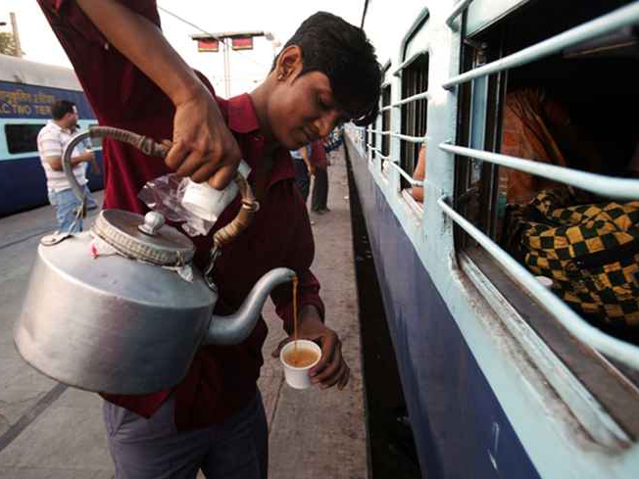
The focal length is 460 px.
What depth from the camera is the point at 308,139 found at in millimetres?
1239

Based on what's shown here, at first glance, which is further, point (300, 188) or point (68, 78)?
point (68, 78)

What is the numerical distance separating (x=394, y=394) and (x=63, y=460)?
2495 mm

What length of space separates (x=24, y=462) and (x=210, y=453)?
1.67 m

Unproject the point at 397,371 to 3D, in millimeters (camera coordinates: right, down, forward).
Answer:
(710, 1207, 4222)

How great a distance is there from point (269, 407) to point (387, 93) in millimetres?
2975

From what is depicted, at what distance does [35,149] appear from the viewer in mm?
8677

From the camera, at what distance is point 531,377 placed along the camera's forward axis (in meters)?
0.78

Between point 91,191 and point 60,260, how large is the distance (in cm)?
1133

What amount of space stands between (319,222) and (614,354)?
6906 millimetres

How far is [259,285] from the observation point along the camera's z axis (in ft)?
3.62

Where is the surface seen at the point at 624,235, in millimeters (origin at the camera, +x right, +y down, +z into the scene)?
(772, -10, 1179)

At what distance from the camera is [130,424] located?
1160mm

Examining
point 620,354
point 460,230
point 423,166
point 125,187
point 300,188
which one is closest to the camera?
point 620,354

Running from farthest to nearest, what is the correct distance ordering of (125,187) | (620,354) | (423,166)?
(423,166), (125,187), (620,354)

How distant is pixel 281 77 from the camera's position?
3.96 ft

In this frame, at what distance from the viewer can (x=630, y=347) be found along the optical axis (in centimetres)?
45

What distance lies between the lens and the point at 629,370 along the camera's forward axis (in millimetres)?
719

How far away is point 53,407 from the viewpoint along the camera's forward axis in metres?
2.80

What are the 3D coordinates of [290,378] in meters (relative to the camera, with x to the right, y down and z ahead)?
(-0.09, 0.42, 1.39)

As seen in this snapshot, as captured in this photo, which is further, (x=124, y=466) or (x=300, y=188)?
(x=300, y=188)

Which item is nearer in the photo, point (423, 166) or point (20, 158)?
point (423, 166)

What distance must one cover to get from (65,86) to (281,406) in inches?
373
